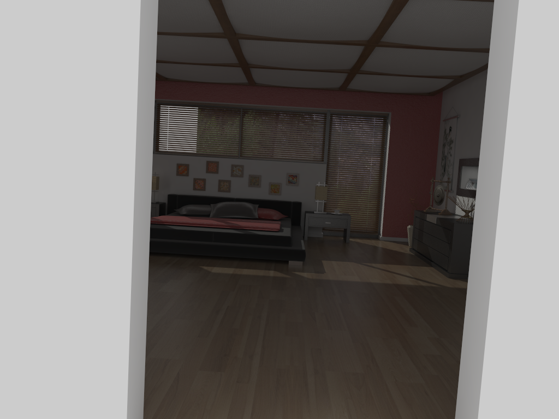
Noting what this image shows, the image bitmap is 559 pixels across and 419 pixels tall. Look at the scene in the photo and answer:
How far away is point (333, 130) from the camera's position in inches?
320

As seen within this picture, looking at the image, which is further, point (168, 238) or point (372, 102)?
point (372, 102)

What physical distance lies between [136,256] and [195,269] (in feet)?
11.1

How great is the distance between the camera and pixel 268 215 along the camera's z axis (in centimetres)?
717

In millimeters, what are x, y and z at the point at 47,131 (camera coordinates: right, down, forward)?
(-765, -258, 1595)

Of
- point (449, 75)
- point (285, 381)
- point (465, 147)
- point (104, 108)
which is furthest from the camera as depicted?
point (465, 147)

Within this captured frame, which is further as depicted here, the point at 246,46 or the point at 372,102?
the point at 372,102

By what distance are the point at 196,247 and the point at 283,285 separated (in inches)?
55.5

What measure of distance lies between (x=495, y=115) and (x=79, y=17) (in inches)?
55.8

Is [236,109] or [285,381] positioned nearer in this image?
[285,381]

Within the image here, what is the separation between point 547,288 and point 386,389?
3.76 ft

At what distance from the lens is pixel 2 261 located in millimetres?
1636

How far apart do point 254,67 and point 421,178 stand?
3.42m

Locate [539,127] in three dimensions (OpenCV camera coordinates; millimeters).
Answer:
(839, -263, 1561)

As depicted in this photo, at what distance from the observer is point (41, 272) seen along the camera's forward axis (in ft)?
5.37

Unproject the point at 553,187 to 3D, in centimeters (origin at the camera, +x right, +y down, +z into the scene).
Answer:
(89, -7, 158)

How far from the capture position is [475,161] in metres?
6.22

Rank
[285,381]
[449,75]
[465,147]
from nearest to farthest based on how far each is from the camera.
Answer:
1. [285,381]
2. [449,75]
3. [465,147]

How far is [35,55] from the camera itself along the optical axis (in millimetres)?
1575

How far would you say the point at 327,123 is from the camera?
26.6 feet

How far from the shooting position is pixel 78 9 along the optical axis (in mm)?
1560

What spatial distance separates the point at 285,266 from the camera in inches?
214

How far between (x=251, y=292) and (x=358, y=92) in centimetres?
472
